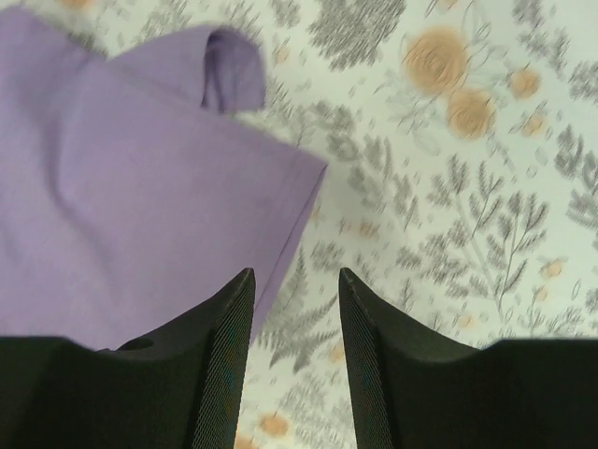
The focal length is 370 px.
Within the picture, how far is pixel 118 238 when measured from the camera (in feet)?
0.905

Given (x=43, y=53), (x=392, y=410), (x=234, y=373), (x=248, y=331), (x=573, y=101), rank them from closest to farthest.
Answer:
(x=392, y=410), (x=234, y=373), (x=248, y=331), (x=573, y=101), (x=43, y=53)

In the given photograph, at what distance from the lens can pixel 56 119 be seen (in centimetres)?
26.5

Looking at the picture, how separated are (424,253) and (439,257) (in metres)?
0.011

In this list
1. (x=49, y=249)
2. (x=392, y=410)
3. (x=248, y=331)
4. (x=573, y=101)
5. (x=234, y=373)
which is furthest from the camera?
(x=49, y=249)

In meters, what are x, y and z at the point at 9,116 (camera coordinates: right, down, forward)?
(-0.214, -0.083, 0.268)

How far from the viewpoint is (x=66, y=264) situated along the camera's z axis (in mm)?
283

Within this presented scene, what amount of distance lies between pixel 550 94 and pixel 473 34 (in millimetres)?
63

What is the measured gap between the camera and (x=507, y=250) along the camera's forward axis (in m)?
0.252

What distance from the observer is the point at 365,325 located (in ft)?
0.295

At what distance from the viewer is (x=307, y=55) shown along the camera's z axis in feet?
0.796

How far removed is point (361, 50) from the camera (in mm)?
239

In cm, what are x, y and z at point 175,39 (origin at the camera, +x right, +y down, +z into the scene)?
(-8.4, -12.8, 24.8)

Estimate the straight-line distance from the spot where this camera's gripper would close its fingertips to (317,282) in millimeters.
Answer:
121

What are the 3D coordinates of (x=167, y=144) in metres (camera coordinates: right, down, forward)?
(-0.094, -0.060, 0.260)

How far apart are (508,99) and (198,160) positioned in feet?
0.696

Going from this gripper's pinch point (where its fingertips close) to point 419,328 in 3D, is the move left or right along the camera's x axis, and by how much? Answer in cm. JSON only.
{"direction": "right", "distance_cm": 3.0}

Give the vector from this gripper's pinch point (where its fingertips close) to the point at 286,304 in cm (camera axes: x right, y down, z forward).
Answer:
(-0.8, 3.7, 12.4)

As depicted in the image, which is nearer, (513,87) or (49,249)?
(513,87)

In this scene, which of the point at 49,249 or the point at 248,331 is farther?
the point at 49,249

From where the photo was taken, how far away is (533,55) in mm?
230

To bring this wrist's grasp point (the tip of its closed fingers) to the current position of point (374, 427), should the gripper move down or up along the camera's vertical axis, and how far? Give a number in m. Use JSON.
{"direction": "down", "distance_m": 0.025}

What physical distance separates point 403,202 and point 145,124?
189 millimetres

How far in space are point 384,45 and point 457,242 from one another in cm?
14.1

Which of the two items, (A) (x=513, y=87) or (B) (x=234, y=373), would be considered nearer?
(B) (x=234, y=373)

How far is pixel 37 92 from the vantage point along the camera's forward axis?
0.862ft

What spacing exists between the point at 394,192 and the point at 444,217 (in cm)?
3.8
